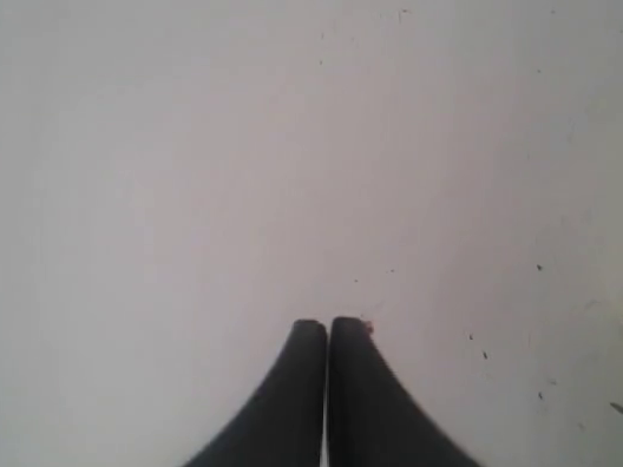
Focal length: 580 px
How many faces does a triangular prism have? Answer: Five faces
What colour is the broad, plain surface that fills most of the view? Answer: Pale pinkish grey
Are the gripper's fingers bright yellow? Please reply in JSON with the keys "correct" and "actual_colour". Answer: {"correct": false, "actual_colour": "black"}
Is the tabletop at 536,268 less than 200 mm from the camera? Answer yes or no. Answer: No.
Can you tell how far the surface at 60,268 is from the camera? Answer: Around 286 mm.
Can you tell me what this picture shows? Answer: A pale, mostly bare surface scattered with small dark specks, with two dark gripper fingers side by side at the bottom.
